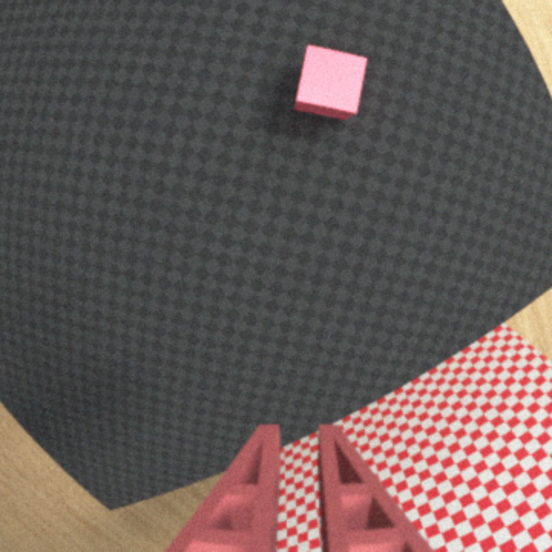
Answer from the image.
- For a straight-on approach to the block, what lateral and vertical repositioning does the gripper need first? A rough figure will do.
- 2 centimeters to the right; 12 centimeters up
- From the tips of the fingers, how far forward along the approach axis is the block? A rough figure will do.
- approx. 13 centimeters
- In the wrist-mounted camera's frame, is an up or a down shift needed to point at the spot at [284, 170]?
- up
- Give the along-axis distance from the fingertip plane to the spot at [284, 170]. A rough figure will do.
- approx. 17 centimeters
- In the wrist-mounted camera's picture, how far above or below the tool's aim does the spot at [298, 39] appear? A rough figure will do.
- 16 centimeters up
